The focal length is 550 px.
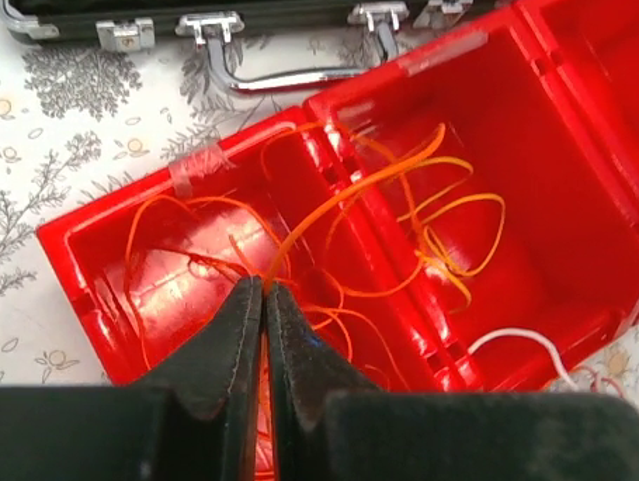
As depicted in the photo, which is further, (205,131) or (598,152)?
(205,131)

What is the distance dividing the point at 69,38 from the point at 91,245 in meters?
0.131

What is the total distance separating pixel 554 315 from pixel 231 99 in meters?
0.219

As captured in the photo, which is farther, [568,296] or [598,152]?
[568,296]

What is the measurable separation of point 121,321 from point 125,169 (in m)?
0.087

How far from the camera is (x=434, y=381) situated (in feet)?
0.755

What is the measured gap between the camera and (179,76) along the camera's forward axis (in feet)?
0.993

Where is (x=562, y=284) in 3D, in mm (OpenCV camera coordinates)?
(137, 25, 324)

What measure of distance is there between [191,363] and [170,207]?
144 mm

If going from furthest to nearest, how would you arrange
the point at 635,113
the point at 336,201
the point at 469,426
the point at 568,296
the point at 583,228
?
the point at 635,113 → the point at 568,296 → the point at 583,228 → the point at 336,201 → the point at 469,426

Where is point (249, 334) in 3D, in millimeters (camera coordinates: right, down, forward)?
(-14, 18, 108)

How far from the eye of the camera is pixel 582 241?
295mm

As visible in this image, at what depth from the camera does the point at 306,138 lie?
23.2 cm

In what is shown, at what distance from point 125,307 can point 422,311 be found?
145 mm

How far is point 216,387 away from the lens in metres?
0.078

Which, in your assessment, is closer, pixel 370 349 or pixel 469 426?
pixel 469 426

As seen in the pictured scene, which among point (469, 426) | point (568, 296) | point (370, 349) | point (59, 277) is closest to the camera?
point (469, 426)

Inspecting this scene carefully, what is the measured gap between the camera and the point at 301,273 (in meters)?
0.288

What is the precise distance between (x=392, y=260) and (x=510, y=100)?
11.8 centimetres

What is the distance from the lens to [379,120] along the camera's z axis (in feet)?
1.005

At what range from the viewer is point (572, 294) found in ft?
1.052

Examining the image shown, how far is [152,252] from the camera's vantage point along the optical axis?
0.915 ft

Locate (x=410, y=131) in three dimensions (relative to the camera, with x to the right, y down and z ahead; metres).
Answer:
(0.053, -0.064, 0.330)
